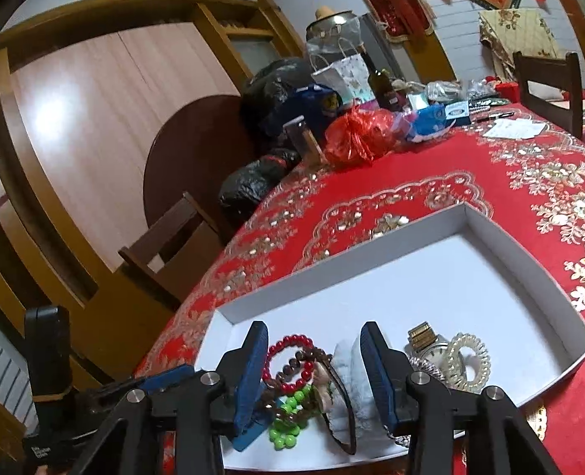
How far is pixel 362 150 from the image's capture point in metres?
0.61

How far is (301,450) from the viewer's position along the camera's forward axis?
0.485 ft

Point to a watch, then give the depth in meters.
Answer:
[429, 342], 0.149 meters

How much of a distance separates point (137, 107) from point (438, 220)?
4.573 feet

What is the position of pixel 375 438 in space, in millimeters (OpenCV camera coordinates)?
(49, 119, 114)

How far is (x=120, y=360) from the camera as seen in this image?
675 millimetres

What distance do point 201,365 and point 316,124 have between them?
0.80 meters

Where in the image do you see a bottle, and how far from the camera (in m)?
(380, 85), 0.753 m

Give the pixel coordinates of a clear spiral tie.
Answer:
[469,357]

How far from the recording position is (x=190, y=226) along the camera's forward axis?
101.6 centimetres

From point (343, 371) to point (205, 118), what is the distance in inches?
57.97

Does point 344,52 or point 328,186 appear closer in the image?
point 328,186

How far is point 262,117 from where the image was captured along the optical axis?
1.34 metres

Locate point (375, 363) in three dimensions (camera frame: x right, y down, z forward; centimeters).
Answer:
(3.1, 4.8, 8.6)

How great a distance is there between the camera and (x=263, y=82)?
1225 millimetres

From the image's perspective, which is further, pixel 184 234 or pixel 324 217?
pixel 184 234

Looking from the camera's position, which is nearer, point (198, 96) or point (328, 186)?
point (328, 186)

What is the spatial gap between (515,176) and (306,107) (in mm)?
674

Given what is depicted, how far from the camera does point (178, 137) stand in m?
1.17

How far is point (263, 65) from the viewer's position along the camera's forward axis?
6.371 feet
